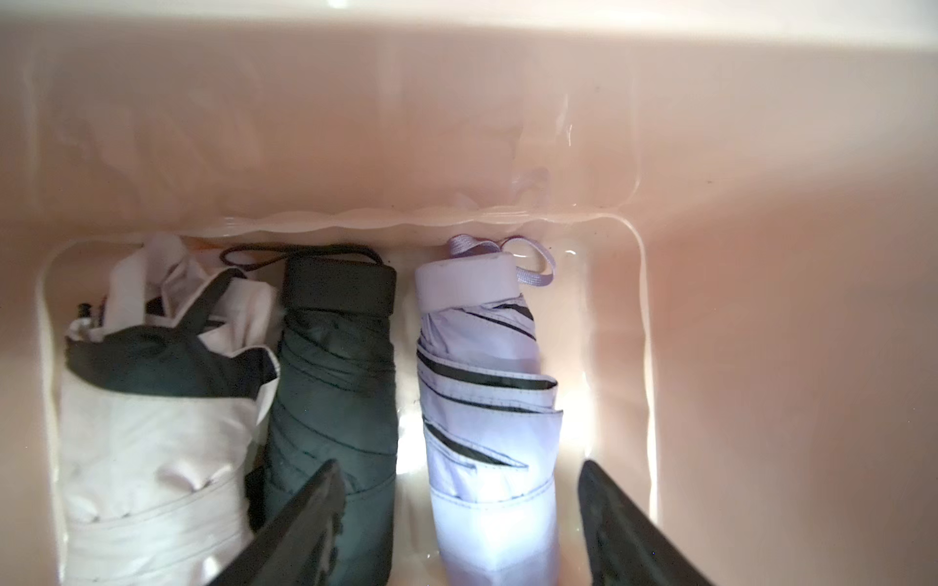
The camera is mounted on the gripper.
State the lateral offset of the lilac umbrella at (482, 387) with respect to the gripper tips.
My estimate is 0.4 in right.
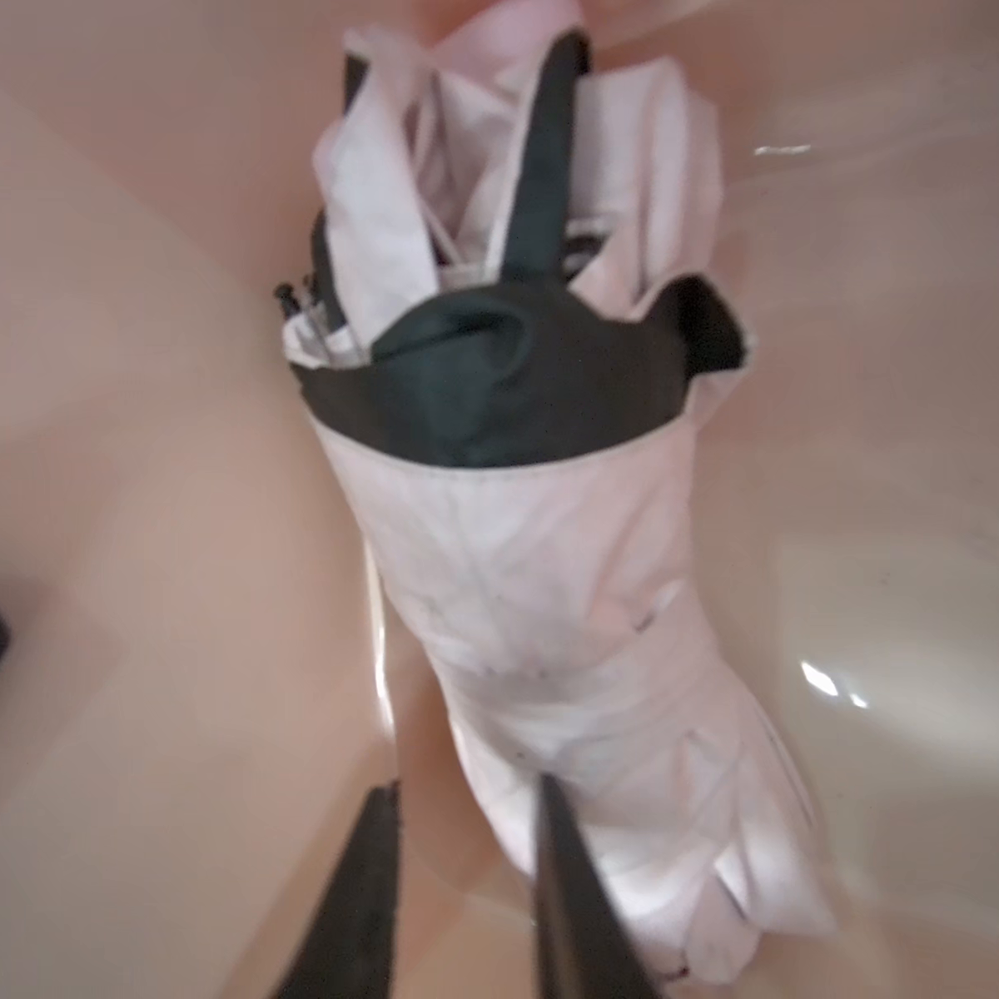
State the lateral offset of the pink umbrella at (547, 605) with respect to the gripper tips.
My estimate is 0.5 in right.
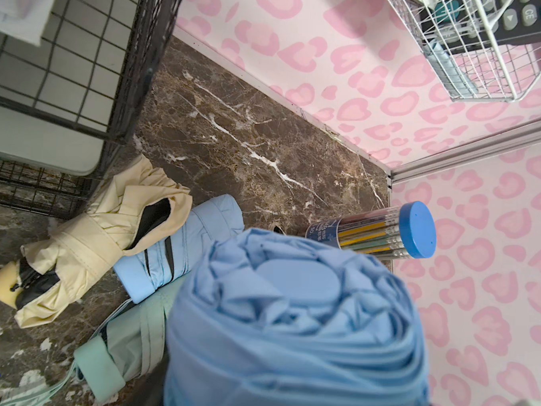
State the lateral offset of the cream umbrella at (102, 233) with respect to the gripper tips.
My estimate is 6.3 in left.
